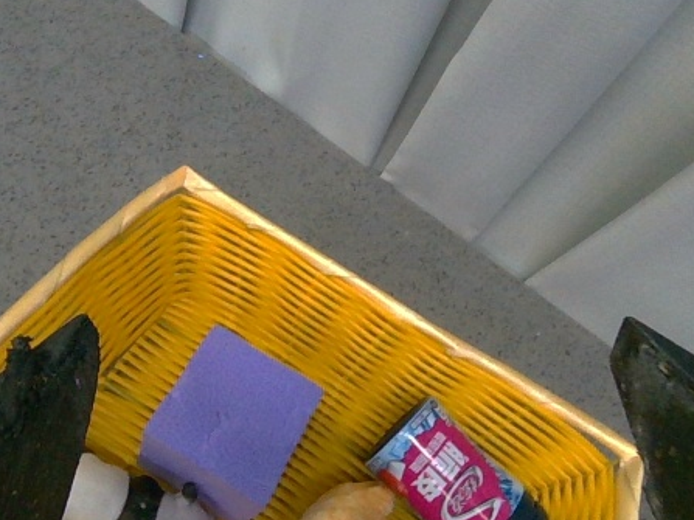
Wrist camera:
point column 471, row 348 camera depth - 32.4 cm
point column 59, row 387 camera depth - 8.0 cm
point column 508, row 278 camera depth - 44.0 cm
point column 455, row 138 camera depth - 38.2 cm
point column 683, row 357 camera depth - 9.1 cm
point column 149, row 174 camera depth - 39.3 cm
